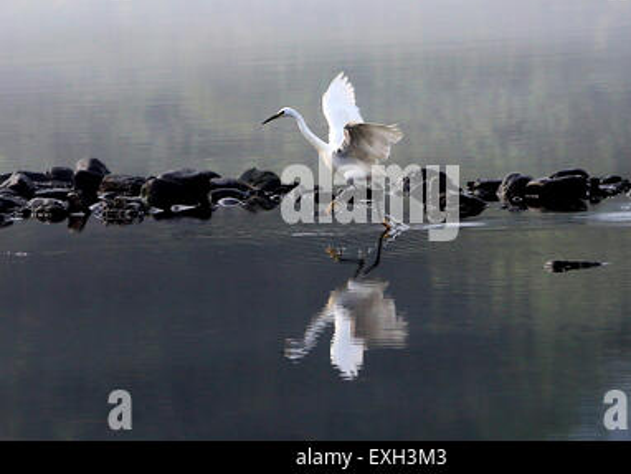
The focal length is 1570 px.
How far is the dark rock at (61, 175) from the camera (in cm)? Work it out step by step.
Endpoints: (47, 171), (72, 175)
Physical span ≈ 37.4 cm
Span in pixels = √((72 - 47)² + (175 - 171)²) = 25 px
Distance from the camera = focal length × physical span / span in pixels = 1570 × 37.4 / 25 = 2348.7 cm
